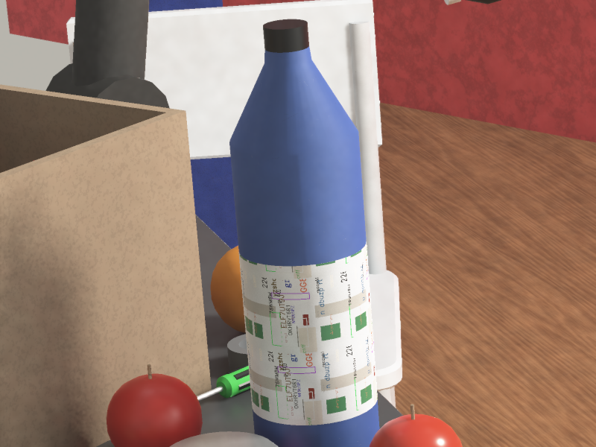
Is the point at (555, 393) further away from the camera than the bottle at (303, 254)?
yes
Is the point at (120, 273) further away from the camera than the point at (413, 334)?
no
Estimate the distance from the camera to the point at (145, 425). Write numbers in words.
one hundred seventy-three centimetres
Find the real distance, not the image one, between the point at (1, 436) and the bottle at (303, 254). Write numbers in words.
twenty-five centimetres
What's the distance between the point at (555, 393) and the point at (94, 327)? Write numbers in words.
two hundred fifty-six centimetres
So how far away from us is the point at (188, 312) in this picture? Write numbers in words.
one hundred eighty-seven centimetres
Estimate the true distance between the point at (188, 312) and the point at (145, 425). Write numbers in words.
sixteen centimetres
